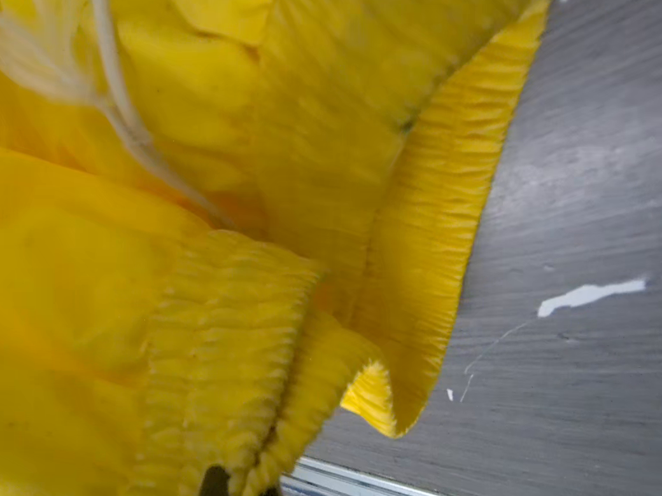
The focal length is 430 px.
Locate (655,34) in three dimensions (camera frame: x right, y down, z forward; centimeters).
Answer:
(7.1, -4.5, 11.2)

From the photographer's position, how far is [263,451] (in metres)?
0.085

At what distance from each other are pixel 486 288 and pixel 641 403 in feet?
0.217

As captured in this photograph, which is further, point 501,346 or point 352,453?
point 352,453

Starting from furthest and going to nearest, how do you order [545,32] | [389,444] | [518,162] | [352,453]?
[352,453] → [389,444] → [518,162] → [545,32]

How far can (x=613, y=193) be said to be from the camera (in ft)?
0.452

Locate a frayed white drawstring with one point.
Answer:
(98, 13)

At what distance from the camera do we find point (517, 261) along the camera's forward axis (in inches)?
6.52

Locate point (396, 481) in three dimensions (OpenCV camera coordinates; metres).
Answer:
(0.044, 0.160, 0.328)

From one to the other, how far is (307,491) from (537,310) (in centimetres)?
35.6

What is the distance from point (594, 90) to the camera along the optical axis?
0.124m

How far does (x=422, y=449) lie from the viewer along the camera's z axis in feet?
0.918

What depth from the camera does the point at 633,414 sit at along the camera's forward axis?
187mm

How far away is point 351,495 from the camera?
38.5 centimetres

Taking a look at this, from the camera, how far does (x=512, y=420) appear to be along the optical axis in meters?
0.222

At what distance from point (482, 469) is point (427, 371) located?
0.364 ft

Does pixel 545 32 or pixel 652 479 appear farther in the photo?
pixel 652 479

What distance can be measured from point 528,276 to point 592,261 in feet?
0.066
